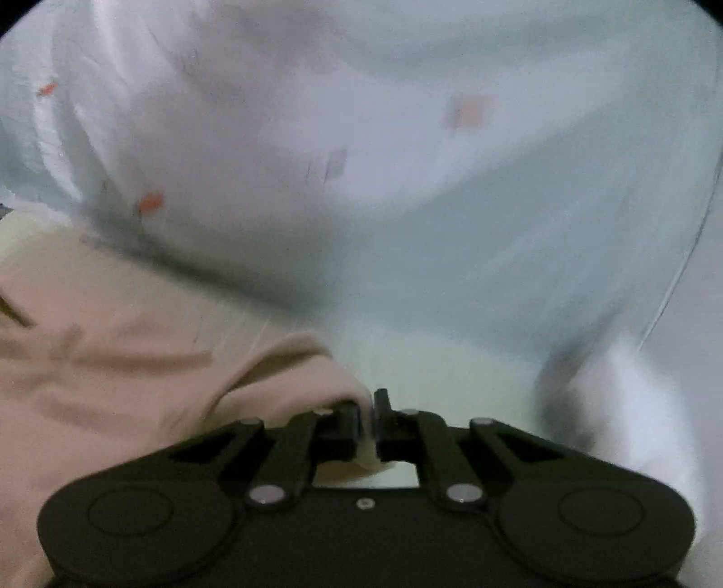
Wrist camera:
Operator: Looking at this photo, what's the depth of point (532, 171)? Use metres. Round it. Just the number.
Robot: 0.41
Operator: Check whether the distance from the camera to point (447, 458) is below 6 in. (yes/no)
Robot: yes
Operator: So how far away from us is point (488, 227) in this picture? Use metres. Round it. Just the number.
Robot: 0.46
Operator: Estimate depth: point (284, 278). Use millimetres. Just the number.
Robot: 499
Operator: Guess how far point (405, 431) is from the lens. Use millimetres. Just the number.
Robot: 93
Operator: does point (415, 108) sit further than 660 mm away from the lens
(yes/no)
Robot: no
